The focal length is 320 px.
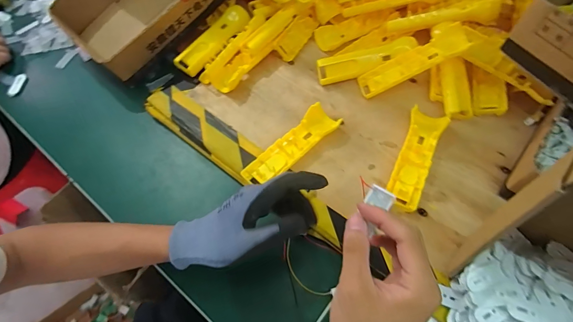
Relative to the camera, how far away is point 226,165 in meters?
0.461

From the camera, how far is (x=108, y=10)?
64.2 centimetres

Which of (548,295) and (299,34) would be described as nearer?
(548,295)

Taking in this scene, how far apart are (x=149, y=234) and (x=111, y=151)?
9.35 inches

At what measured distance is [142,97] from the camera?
0.555m

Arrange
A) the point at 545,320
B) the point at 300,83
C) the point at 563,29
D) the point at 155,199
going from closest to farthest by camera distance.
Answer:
the point at 545,320 < the point at 563,29 < the point at 155,199 < the point at 300,83

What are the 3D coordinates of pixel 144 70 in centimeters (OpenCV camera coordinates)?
(-25.7, -16.4, 57.1)

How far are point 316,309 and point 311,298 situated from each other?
0.043 ft

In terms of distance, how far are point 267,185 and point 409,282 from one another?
6.20 inches

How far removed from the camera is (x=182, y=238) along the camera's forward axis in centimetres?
33.0

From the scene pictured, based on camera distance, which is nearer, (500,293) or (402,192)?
(500,293)

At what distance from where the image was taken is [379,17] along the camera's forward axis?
582 mm

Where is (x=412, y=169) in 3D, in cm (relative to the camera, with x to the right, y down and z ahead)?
(17.1, 1.2, 42.9)

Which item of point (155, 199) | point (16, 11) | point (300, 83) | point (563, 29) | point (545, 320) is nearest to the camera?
point (545, 320)

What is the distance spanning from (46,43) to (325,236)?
672mm

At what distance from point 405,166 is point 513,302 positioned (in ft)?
0.621

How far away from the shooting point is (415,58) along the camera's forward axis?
0.491 metres

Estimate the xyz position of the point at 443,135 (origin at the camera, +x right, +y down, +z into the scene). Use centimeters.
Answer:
(23.3, -3.8, 46.8)

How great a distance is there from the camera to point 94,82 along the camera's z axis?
0.592 m

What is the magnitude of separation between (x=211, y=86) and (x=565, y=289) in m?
0.521

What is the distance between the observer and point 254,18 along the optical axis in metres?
0.568

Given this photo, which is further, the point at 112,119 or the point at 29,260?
the point at 112,119

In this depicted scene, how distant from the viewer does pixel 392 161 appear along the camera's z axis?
0.448 metres
